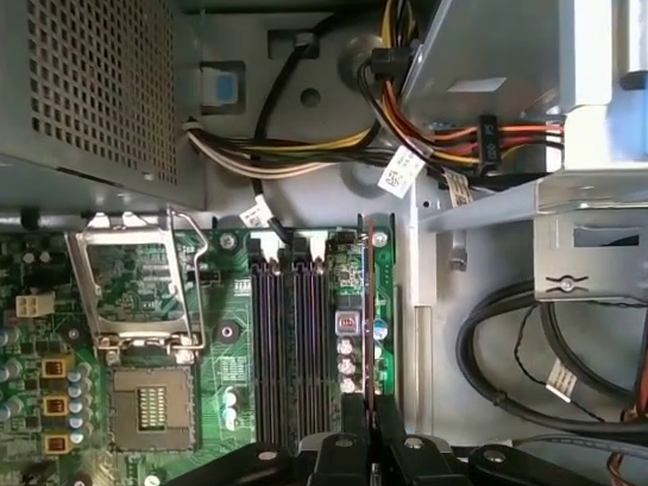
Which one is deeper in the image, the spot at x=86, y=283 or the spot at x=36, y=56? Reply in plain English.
The spot at x=86, y=283, by depth.
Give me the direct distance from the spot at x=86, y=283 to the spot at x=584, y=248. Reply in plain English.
About 21.1 cm apart.
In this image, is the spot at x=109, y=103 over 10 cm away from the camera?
yes
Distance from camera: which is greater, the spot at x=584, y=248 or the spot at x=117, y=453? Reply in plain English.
Farther: the spot at x=117, y=453
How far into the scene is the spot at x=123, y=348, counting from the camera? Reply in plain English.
About 22.3 cm from the camera.
